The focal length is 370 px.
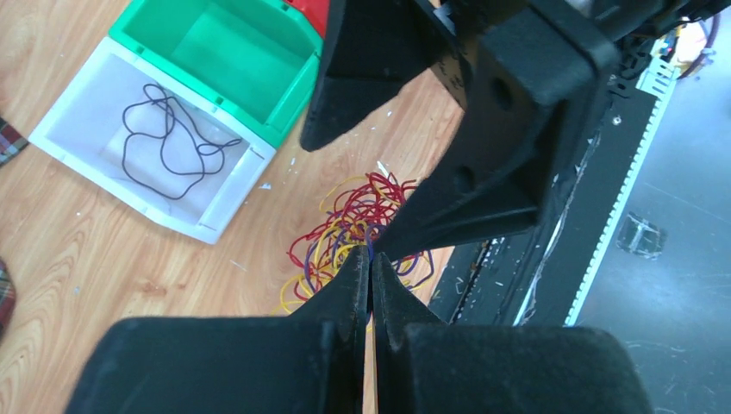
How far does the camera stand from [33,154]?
41.0 centimetres

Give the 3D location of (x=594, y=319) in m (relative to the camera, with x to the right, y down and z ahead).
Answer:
(0.262, 0.128, 0.435)

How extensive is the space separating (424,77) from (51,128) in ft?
1.258

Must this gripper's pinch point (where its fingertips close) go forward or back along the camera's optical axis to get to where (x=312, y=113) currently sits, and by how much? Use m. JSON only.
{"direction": "forward", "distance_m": 0.030}

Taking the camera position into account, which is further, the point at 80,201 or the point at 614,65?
the point at 80,201

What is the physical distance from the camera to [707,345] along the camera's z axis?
1.445 ft

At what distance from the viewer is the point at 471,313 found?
0.430 meters

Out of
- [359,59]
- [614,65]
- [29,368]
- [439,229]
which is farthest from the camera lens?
[29,368]

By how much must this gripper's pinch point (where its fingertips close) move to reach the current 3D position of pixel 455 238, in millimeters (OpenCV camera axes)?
(37, -6, 13)

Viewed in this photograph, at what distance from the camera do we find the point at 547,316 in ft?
1.414

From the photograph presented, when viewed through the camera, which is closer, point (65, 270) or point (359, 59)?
point (359, 59)

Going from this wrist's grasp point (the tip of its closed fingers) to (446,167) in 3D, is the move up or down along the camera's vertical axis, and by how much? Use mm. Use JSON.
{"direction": "up", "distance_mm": 32}

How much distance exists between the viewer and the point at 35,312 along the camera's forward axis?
39.8cm

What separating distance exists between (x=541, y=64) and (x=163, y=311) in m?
0.449

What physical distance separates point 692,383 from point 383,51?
1.759 feet

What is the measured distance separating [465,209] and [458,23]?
0.065 meters

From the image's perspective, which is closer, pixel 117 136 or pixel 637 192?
pixel 117 136

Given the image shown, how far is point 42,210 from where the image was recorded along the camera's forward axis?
1.333ft

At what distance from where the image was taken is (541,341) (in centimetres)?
3.4

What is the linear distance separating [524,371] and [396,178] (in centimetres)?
40.6

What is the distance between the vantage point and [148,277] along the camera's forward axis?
1.342 feet

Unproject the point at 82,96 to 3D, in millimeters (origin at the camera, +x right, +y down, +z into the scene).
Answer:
(-275, -109, 349)

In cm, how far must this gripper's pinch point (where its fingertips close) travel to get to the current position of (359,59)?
8.8

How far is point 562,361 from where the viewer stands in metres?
0.032

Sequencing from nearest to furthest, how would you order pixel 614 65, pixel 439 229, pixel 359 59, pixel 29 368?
pixel 614 65 < pixel 439 229 < pixel 359 59 < pixel 29 368

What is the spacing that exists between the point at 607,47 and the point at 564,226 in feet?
1.375

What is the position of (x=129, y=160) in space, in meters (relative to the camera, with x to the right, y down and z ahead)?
(-0.272, -0.056, 0.414)
